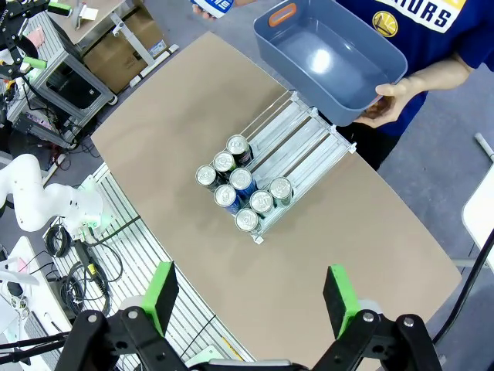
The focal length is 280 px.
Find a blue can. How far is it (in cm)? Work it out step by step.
Pixel: (242, 181)
Edge pixels: (235, 189), (251, 177)
Apparent span = sqrt((251 - 235)^2 + (189 - 177)^2) = 20 px
Actual span: about 4.6 cm
Depth = focal length * actual span / apparent span = 280 * 4.6 / 20 = 64.4 cm
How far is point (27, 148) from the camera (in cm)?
185.0
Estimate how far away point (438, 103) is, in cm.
158.3
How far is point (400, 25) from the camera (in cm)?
45.4
